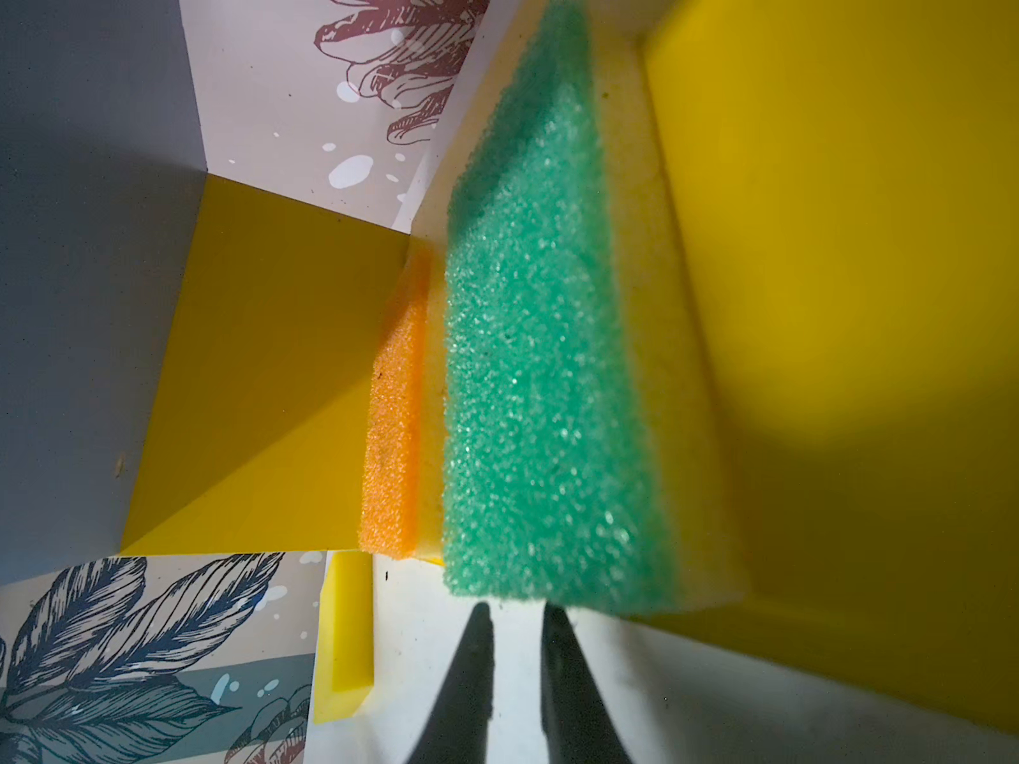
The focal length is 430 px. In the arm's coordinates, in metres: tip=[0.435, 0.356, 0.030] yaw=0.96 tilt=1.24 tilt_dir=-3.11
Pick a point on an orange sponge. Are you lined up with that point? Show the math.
Orange sponge: at (388, 532)
Where the gripper would land if it went straight down: (596, 616)
Error right in the picture ≈ -0.080 m
Error up in the picture ≈ 0.022 m
Picture right, in the arm's axes = (cos(yaw), sin(yaw)) = (cos(0.96), sin(0.96)) = (0.574, 0.819)
Picture up, in the arm's axes = (-sin(yaw), cos(yaw)) = (-0.819, 0.574)
Move = error right × picture right + error up × picture up = -0.080 × (0.574, 0.819) + 0.022 × (-0.819, 0.574) = (-0.064, -0.053) m
Target = tip + move = (0.435, 0.356) + (-0.064, -0.053) = (0.371, 0.303) m
Distance to move = √((-0.064)² + (-0.053)²) = 0.083 m
Lined up (within 0.02 m)? 0.083 ≥ 0.02, so no
